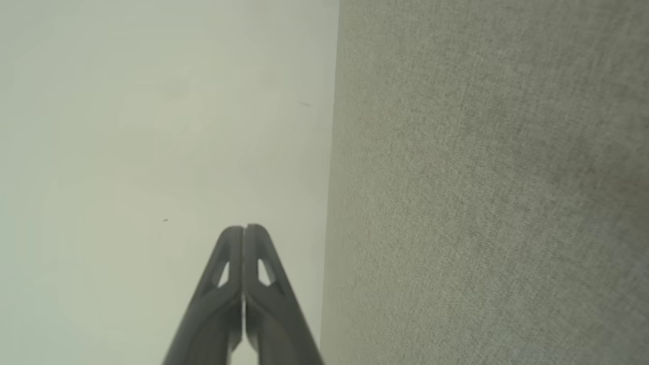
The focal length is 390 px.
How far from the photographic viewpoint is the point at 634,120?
13.3 cm

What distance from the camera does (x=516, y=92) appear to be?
0.18 meters

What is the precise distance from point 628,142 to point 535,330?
0.274 feet

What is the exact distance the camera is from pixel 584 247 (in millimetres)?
150

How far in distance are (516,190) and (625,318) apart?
2.45 inches

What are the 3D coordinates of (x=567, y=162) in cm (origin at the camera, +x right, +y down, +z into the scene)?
(8.8, -0.7, 15.5)

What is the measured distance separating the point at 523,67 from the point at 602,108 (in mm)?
40

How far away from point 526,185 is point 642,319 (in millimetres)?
63

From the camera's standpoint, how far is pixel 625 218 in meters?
0.14

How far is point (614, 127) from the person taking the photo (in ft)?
0.46

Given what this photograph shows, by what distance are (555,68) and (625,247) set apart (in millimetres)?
68

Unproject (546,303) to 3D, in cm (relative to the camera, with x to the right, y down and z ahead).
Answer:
(9.0, 5.0, 16.6)

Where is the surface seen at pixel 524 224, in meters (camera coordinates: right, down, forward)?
(0.084, 0.018, 0.175)

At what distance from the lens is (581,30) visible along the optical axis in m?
0.15

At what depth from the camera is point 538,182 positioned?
0.17 m

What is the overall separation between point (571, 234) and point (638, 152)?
0.122 ft

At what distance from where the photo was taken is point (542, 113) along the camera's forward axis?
165 millimetres

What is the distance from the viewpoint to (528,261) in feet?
0.57
